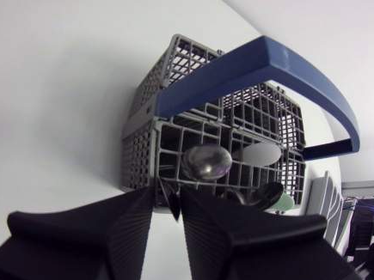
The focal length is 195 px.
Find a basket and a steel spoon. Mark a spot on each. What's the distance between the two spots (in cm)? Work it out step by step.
Basket: at (150, 147), depth ≈ 12.9 cm
Steel spoon: at (207, 162), depth ≈ 12.2 cm
Gap in the image plane ≈ 3.8 cm
Depth gap = 12.9 - 12.2 = 0.7 cm
Straight-line distance = √(gap in the image plane² + depth gap²) = √(3.8² + 0.7²) = 3.9 cm
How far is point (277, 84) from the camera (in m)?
0.434
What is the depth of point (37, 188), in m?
0.187
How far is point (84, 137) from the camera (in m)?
0.222
